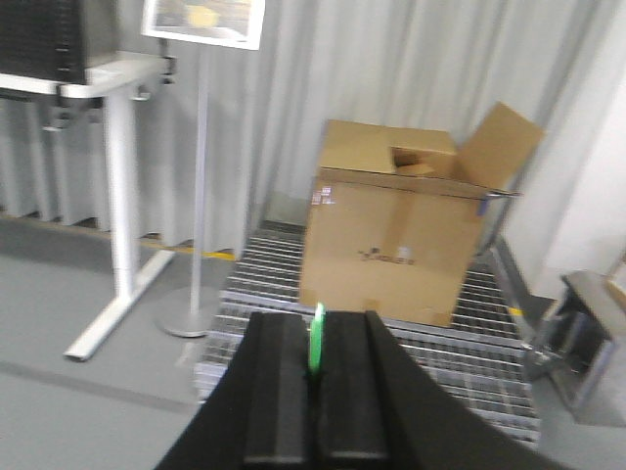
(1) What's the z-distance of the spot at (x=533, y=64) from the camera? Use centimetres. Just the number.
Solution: 165.5
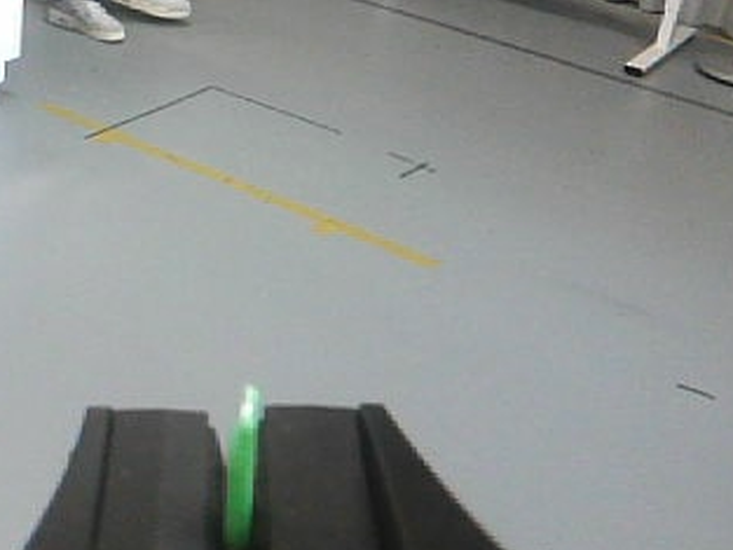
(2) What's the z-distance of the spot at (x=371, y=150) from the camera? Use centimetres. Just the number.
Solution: 286.1
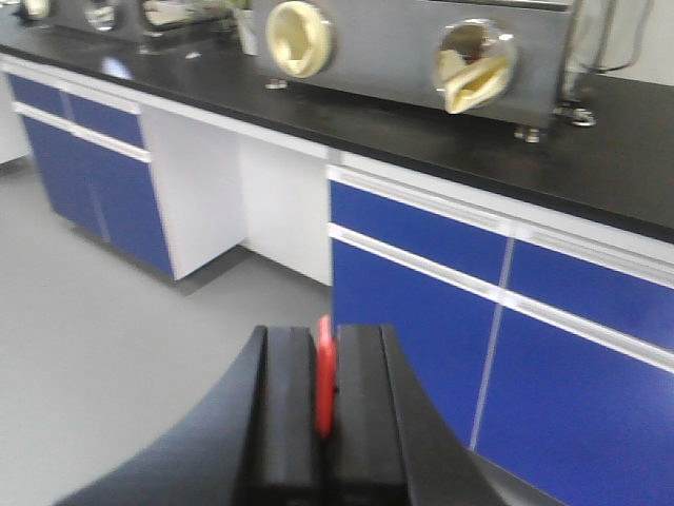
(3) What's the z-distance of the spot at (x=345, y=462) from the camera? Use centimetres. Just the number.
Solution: 8.1
